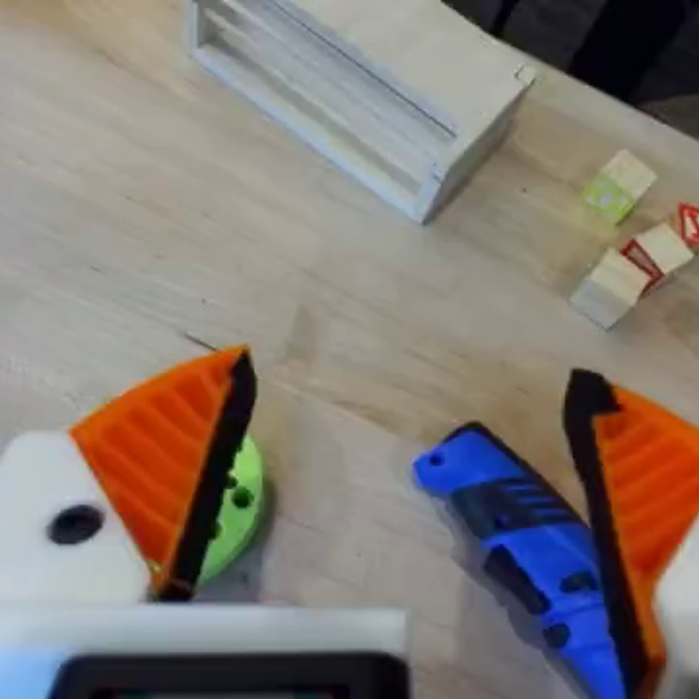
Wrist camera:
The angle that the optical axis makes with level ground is 63°.
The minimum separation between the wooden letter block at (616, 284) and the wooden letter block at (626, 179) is 5.0 cm.
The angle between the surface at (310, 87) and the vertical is 29°.
